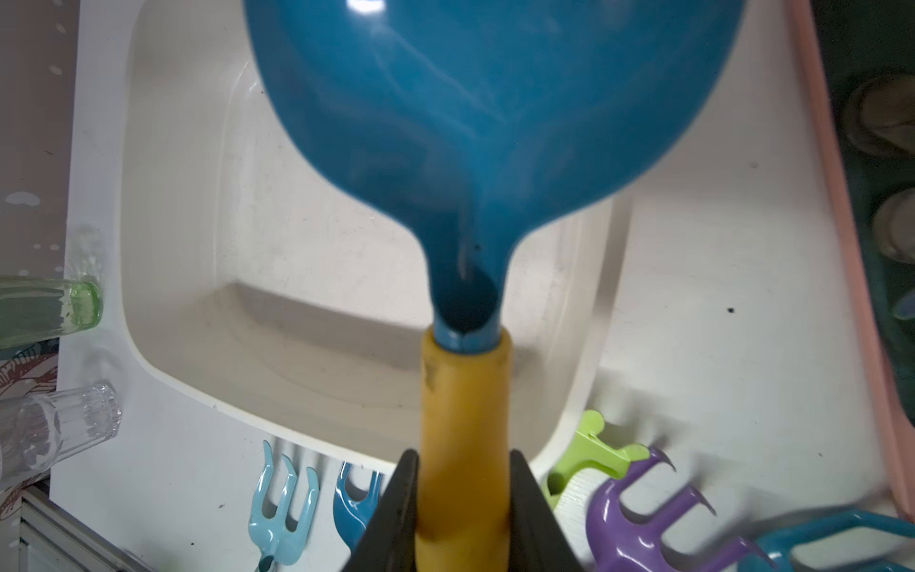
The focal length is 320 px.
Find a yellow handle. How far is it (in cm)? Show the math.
Position in the image: (462, 487)
Endpoints: (420, 450), (508, 451)
Apparent size = √((508 − 420)² + (451 − 450)²) = 88 px
Actual size ≈ 1.9 cm
Depth = focal length × actual size / apparent size = 320 × 1.9 / 88 = 6.9 cm
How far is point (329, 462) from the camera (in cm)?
29.4
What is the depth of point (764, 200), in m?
0.190
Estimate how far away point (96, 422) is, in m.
0.371
